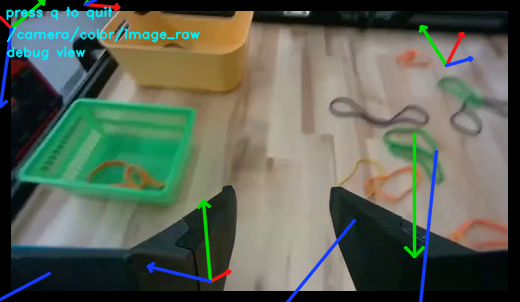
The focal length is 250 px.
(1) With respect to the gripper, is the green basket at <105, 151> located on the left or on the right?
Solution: left
